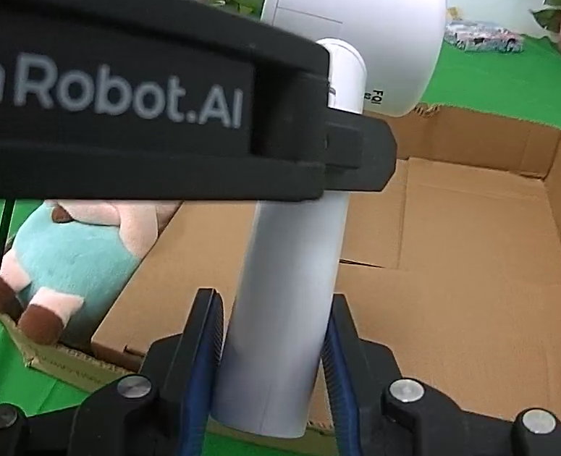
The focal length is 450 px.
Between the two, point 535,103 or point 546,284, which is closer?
point 546,284

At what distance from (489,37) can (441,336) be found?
802 millimetres

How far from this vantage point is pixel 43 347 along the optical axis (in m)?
0.234

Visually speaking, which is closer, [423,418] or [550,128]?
[423,418]

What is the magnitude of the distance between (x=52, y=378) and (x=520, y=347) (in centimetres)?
36.1

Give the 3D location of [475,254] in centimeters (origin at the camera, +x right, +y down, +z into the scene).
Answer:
(18.2, 2.7, 38.6)

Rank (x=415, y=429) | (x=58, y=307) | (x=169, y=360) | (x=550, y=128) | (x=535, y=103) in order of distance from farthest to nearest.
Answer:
(x=535, y=103) > (x=550, y=128) > (x=58, y=307) > (x=169, y=360) > (x=415, y=429)

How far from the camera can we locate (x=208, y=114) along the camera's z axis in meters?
0.057

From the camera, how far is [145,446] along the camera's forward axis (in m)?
0.073

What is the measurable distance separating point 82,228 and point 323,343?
9.17 inches

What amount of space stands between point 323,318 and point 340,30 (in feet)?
0.273

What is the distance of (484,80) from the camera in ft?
2.366

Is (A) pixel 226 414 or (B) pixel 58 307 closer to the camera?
(A) pixel 226 414

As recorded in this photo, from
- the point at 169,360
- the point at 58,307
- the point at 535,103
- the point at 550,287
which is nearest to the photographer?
the point at 169,360

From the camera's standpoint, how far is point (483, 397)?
282 mm

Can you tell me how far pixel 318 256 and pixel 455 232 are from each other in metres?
0.337

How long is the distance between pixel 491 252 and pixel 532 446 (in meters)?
0.354

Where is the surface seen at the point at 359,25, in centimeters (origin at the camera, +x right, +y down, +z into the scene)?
(2.4, -6.0, 12.2)

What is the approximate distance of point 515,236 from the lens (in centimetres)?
39.9

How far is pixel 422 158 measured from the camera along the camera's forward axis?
0.501 m

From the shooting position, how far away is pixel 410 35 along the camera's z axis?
12.2 centimetres

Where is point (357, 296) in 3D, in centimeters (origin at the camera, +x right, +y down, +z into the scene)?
(6.3, 5.7, 35.8)

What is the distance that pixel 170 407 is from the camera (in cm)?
8.1
